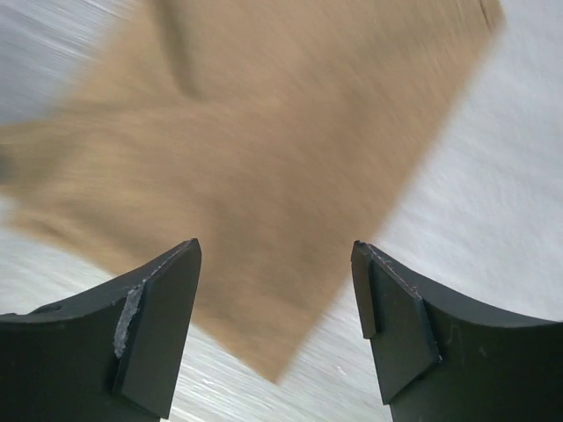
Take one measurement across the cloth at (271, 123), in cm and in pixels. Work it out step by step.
Actual size ≈ 21.9 cm
Edges: (116, 30), (396, 198)
Size in the image = √((396 − 116)² + (198 − 30)²) = 327 px
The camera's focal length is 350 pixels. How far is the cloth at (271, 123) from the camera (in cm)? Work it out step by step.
Distance from the camera = focal length × actual size / size in the image = 350 × 21.9 / 327 = 23.4 cm
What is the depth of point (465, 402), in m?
0.07
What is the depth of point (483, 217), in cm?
22.6
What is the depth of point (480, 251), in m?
0.23
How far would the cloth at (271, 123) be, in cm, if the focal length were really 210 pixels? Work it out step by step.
Distance from the camera = focal length × actual size / size in the image = 210 × 21.9 / 327 = 14.1 cm
